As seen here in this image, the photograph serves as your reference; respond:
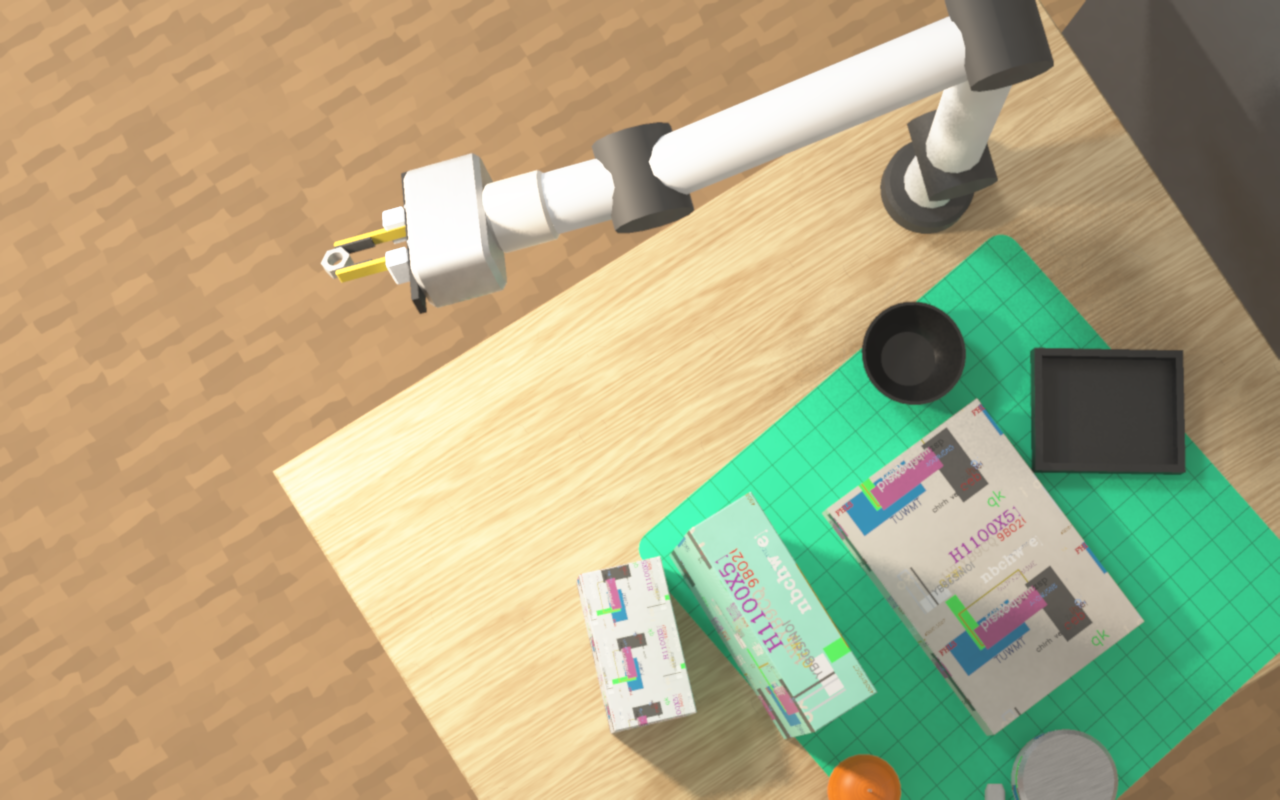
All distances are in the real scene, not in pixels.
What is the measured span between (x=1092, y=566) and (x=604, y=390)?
439 millimetres

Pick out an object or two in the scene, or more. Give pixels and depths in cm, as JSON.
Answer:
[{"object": "book", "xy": [982, 568], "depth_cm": 241.1}, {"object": "tray", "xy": [1107, 411], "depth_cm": 247.0}]

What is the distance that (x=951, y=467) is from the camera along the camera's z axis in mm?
2422

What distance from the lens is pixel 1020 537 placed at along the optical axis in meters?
2.42

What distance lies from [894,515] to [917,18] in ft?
3.36

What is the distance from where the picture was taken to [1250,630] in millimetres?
2453

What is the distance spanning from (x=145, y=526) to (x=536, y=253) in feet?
1.73

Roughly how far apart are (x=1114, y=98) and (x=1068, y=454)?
0.56 metres

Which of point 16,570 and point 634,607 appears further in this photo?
point 16,570

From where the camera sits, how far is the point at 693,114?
127.98 inches

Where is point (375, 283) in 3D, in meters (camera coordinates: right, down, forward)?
(-0.295, -0.130, 3.201)

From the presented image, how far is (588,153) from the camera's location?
323.7 centimetres

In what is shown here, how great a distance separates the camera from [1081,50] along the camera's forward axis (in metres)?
2.90

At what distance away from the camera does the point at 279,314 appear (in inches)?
125.57

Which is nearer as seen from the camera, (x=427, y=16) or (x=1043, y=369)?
(x=1043, y=369)

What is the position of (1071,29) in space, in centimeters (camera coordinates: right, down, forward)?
(43.4, -37.3, 288.8)

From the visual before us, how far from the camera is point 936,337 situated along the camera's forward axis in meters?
2.46

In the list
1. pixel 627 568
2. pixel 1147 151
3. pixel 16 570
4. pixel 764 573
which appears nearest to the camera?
pixel 764 573
